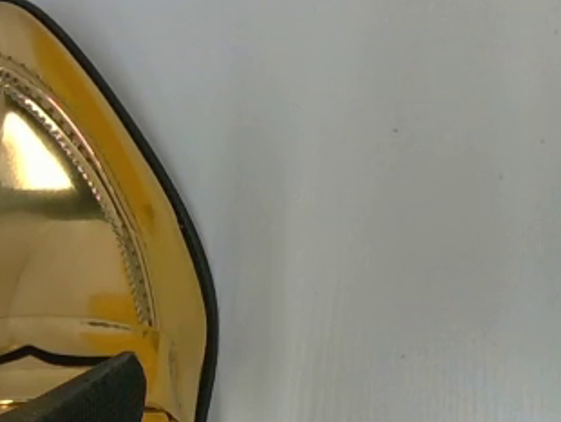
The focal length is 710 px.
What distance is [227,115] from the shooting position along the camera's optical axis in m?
0.317

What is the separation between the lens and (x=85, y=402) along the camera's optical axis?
12.0 centimetres

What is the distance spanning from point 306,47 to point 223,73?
0.038 m

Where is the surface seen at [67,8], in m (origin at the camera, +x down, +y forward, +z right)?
(-0.086, 0.323, -0.090)

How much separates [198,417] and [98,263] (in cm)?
7.8

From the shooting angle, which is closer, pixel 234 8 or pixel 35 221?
pixel 35 221

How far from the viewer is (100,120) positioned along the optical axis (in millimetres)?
277

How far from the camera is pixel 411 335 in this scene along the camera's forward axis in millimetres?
304

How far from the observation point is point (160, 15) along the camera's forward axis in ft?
1.061

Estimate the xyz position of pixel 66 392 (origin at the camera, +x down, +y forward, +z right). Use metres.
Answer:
(0.031, 0.122, -0.036)

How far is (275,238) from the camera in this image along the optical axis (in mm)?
310

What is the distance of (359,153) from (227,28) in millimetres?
80

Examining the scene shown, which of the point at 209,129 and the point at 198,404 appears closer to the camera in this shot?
the point at 198,404

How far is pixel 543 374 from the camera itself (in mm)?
302

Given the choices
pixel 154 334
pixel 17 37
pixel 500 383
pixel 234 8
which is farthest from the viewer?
pixel 234 8

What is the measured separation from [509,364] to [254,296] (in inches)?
4.60

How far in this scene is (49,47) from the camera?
27.7 centimetres
